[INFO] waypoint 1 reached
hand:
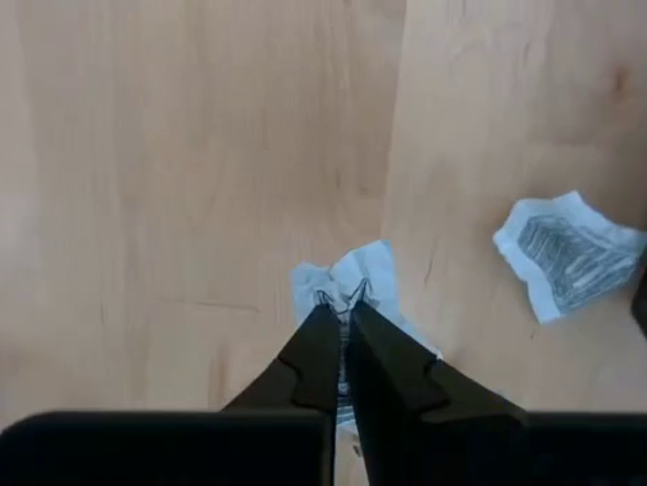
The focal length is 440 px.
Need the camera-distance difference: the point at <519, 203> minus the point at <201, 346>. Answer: -0.025 m
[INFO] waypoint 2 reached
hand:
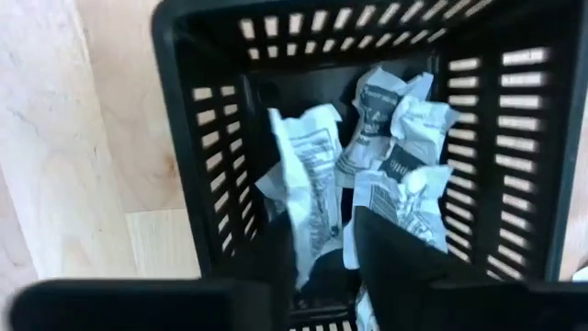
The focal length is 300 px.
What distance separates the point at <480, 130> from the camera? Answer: 0.113 m
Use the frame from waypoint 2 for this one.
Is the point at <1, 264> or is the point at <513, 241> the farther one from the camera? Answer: the point at <1, 264>
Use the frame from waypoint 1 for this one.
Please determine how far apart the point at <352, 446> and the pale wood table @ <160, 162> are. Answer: 0.150 m
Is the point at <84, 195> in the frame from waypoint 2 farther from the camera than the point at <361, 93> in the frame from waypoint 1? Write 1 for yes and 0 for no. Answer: 0
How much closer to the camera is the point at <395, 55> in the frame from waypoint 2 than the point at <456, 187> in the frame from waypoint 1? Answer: 0.038 m
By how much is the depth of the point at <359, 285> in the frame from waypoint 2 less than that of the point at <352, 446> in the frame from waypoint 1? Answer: 0.050 m
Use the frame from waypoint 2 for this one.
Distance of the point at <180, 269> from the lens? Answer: 0.145 m
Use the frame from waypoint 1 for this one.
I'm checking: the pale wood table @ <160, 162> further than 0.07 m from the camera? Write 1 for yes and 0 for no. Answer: 1
